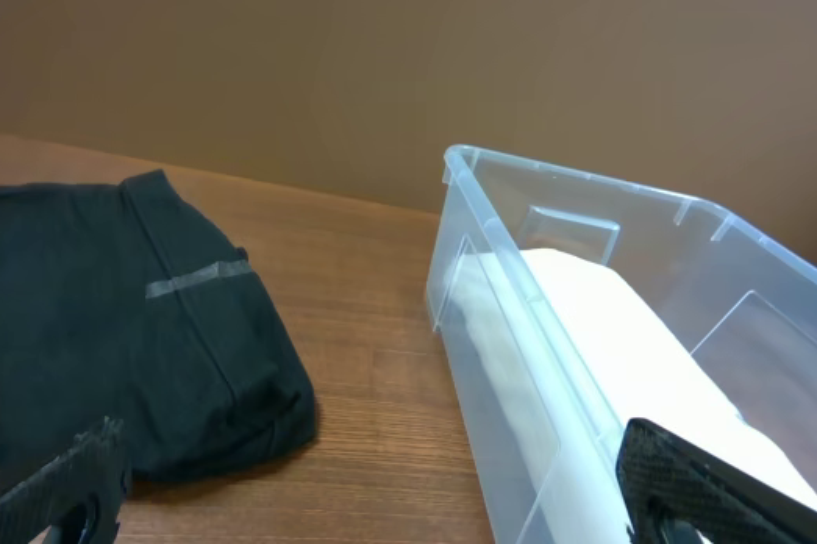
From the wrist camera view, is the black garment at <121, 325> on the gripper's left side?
yes
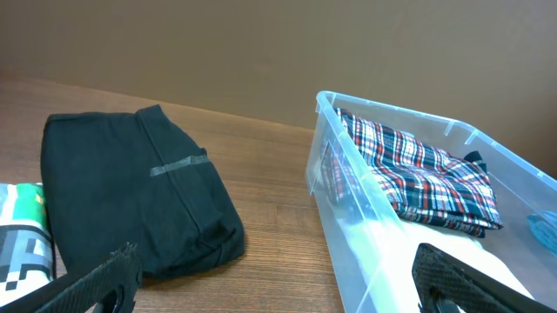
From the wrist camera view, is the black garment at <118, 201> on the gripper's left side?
yes
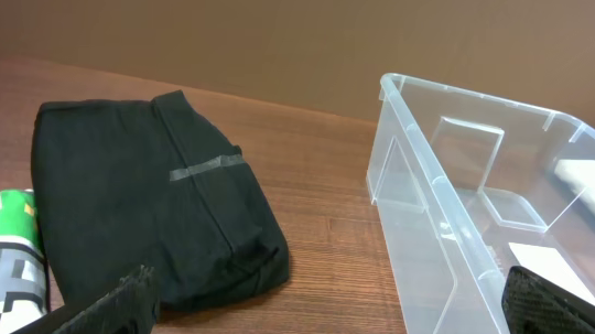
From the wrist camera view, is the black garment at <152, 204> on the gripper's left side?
yes
